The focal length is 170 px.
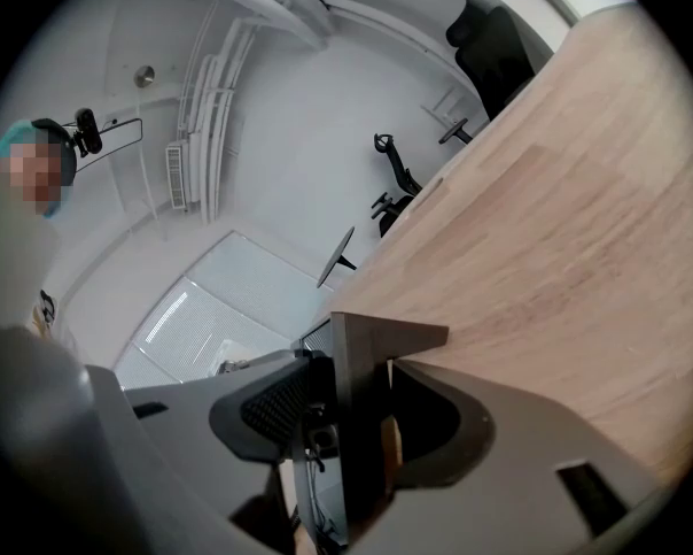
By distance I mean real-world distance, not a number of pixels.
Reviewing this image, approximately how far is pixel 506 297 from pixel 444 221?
168 millimetres

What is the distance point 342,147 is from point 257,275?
203.7cm

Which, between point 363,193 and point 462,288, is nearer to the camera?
point 462,288

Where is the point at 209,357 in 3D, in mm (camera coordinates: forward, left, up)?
(1584, 1565, -923)

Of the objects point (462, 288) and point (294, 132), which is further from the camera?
point (294, 132)

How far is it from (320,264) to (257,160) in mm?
1848

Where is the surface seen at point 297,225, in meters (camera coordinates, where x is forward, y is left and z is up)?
(2.491, 0.731, 0.773)

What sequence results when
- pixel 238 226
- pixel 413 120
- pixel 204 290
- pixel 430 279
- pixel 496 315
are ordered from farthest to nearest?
pixel 238 226
pixel 204 290
pixel 413 120
pixel 430 279
pixel 496 315

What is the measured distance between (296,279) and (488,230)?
8.974 feet

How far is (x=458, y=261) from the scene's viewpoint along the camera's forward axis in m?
0.17

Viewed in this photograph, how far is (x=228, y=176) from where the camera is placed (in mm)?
2167

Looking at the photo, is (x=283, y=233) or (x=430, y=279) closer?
(x=430, y=279)

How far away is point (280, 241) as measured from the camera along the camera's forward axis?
281.3 centimetres

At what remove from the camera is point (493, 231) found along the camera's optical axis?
0.457ft

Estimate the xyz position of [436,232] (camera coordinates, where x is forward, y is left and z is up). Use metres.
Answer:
(0.241, -0.136, 0.068)

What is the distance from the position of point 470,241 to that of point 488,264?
45mm

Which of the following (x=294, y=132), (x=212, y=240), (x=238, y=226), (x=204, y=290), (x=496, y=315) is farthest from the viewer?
(x=238, y=226)

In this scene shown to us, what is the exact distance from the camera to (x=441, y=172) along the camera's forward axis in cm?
33.5

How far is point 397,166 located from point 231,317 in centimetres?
248.1

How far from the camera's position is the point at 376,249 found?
49.5 centimetres

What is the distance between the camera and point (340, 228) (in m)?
2.35

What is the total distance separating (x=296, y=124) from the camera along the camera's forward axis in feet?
5.11

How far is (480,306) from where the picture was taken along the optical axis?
0.398 feet
